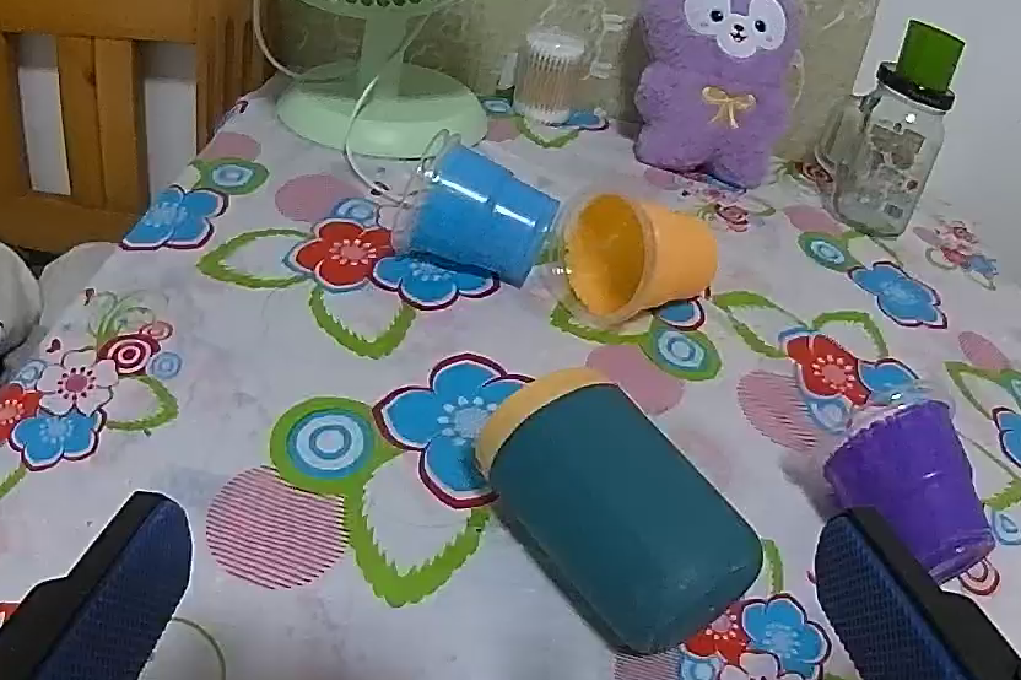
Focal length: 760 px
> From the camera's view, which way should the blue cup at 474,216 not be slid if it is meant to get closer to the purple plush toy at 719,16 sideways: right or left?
left
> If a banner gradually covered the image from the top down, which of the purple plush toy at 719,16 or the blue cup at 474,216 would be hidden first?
the purple plush toy
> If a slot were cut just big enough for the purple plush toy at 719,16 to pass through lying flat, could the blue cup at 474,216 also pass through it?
yes
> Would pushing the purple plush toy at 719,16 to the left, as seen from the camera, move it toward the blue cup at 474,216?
yes
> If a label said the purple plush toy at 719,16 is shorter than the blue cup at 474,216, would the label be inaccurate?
yes
